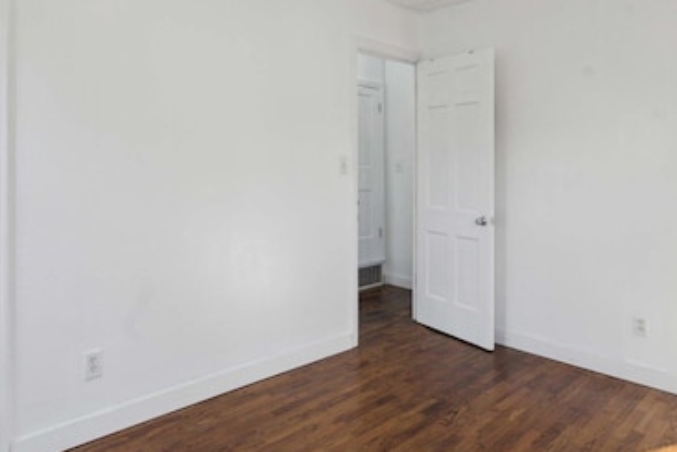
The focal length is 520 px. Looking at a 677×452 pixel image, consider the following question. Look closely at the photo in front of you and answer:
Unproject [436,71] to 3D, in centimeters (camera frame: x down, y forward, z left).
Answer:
(-125, 415, -78)

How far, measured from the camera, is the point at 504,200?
13.1ft

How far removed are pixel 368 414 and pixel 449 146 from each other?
7.07ft

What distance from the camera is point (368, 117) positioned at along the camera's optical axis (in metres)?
5.88

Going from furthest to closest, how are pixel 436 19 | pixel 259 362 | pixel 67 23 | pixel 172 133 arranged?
pixel 436 19, pixel 259 362, pixel 172 133, pixel 67 23

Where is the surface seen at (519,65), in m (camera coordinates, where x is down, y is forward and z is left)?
(-1.19, 3.84, -1.33)

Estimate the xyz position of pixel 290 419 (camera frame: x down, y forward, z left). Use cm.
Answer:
(103, 285, 26)

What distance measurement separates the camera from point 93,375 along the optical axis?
8.48 feet

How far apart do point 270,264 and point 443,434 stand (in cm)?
144

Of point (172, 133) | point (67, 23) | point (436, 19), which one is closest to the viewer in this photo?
point (67, 23)

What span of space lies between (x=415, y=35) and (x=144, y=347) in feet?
10.5

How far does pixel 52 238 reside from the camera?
242cm

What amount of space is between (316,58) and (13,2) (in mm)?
1853

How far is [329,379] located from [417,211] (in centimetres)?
169

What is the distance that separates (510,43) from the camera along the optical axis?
12.7 ft

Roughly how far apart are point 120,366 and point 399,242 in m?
3.77

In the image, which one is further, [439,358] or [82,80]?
[439,358]

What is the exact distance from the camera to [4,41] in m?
2.18

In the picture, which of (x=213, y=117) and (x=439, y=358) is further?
(x=439, y=358)

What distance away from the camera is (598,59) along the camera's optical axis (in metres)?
3.46

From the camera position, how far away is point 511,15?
384cm

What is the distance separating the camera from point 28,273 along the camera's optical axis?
7.70 ft

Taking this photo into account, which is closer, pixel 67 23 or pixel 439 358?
pixel 67 23
